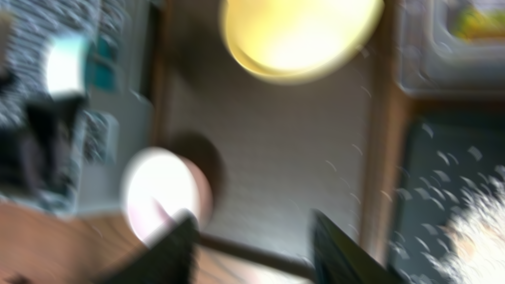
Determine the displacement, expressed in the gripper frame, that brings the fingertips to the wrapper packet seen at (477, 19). Right 19.0 cm / up 7.5 cm / forward 16.6 cm.
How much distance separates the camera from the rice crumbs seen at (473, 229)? Approx. 22.1 cm.
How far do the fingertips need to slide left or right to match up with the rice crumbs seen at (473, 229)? Right 19.4 cm.
